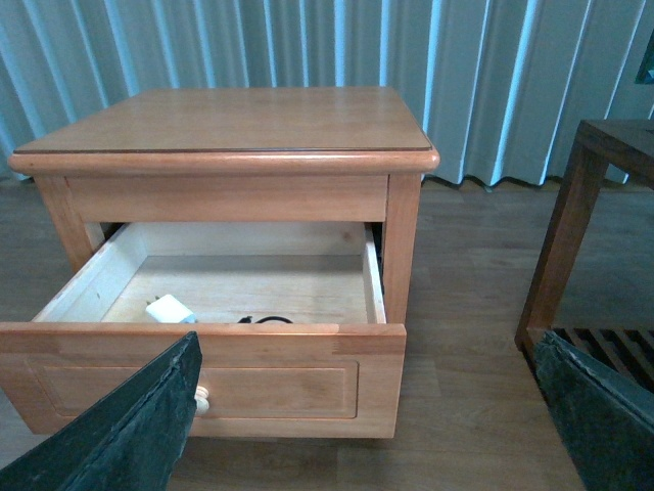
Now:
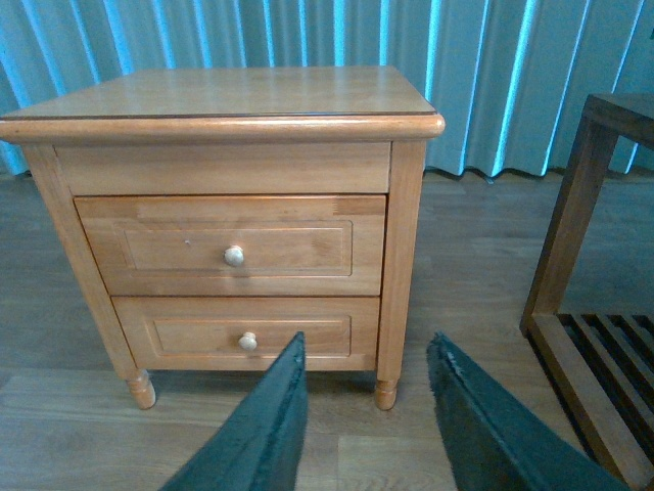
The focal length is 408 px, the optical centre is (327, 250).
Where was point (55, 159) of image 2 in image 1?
[66, 188]
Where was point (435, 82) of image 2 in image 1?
[435, 92]
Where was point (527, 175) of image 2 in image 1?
[526, 184]
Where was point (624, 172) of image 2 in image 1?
[622, 182]
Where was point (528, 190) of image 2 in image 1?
[526, 200]
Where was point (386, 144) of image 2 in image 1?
[384, 177]
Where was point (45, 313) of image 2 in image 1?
hidden
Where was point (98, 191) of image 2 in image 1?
[107, 218]
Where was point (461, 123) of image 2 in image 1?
[460, 133]
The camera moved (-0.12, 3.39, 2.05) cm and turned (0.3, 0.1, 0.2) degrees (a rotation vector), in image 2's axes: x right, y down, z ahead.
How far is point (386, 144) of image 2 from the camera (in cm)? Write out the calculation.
Match in image 1: (384, 177)
Lens distortion: small
Without the rotation = (384, 177) rotated by (-0.3, -0.1, -0.2) degrees = (383, 179)
Disparity in y = 179 - 144 = 35 px
Pixels from centre = 179 - 250 = -71 px
Depth = (focal length · move down - pixels from centre · move ahead) / disparity = (408 · 3.39 - (-71) · 2.05) / 35 = (1383.12 - (-145.55)) / 35 = 1528.67 / 35 = 43.7 cm
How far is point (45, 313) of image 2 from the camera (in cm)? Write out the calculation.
Match in image 1: hidden, so can't triangulate
Depth ≈ 91.6 cm
